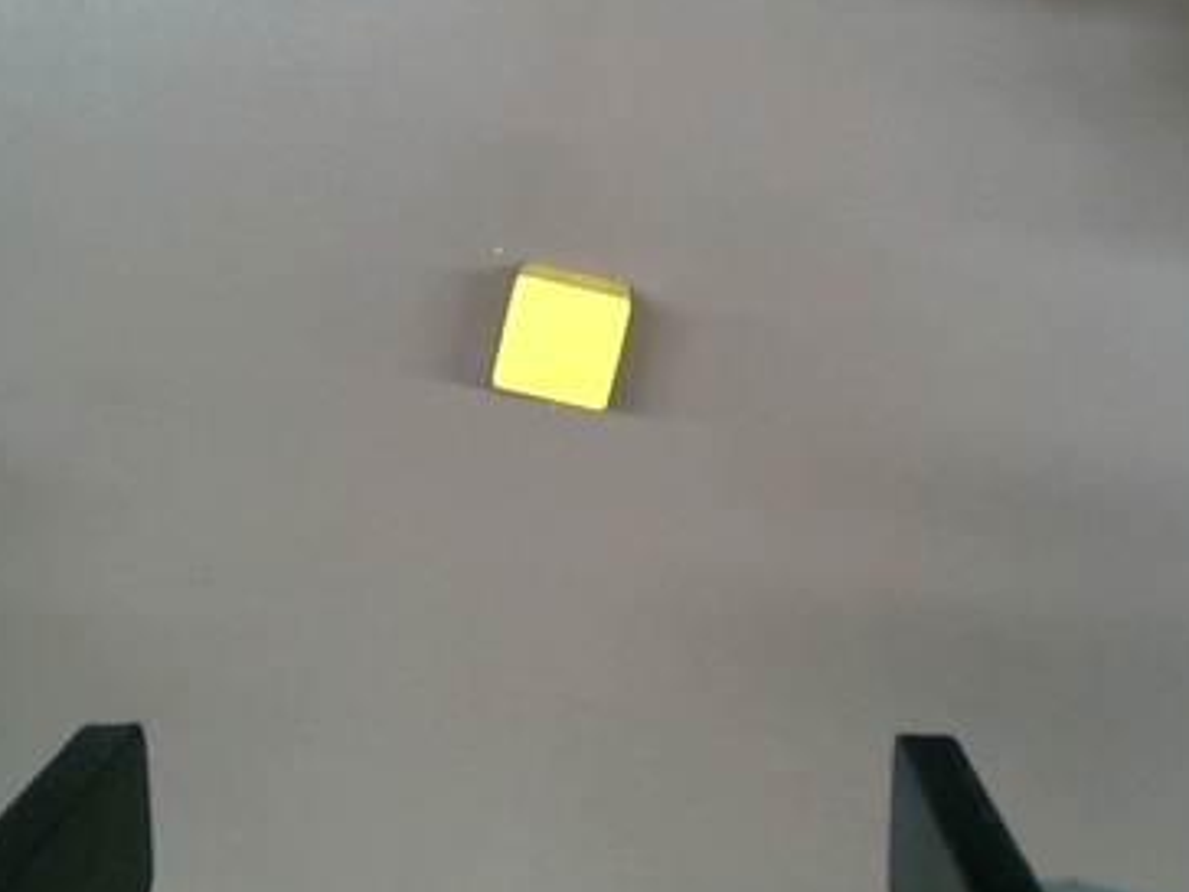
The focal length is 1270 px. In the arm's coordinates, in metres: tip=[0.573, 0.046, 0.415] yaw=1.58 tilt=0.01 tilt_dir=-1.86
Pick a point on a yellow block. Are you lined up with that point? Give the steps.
Yellow block: pixel (566, 318)
Spot straight below the gripper: (592, 351)
Gap right in the image: about -0.010 m
Gap up in the image: about 0.013 m
Image right, in the arm's axes = (cos(yaw), sin(yaw)) = (cos(1.58), sin(1.58)) = (-0.009, 1.000)
Image up, in the arm's axes = (-sin(yaw), cos(yaw)) = (-1.000, -0.009)
Move = gap right * image right + gap up * image up = -0.010 * (-0.009, 1.000) + 0.013 * (-1.000, -0.009) = (-0.013, -0.010) m
Target = tip + move = (0.573, 0.046) + (-0.013, -0.010) = (0.560, 0.036) m
Distance to move = sqrt((-0.013)^2 + (-0.010)^2) = 0.016 m
Lined up (within 0.02 m)? 0.016 < 0.02, so yes
